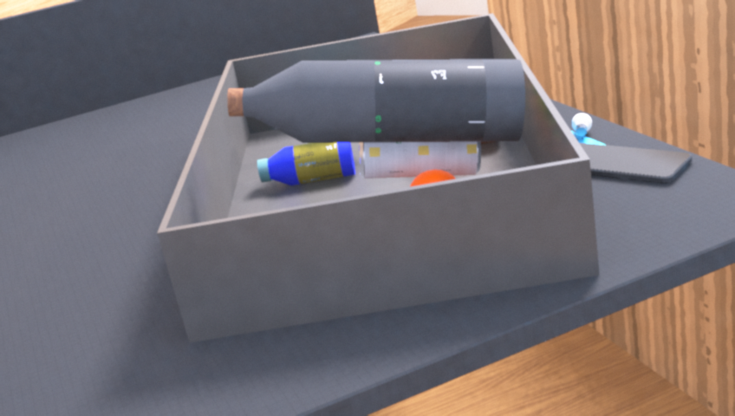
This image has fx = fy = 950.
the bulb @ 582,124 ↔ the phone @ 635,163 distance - 130 mm
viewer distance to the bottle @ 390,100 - 979 mm
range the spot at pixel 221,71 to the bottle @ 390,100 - 914 mm
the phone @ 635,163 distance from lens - 1097 mm
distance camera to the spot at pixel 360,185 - 1198 mm
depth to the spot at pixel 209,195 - 1095 mm
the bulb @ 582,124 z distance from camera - 1209 mm
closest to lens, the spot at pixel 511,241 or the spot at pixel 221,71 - The spot at pixel 511,241
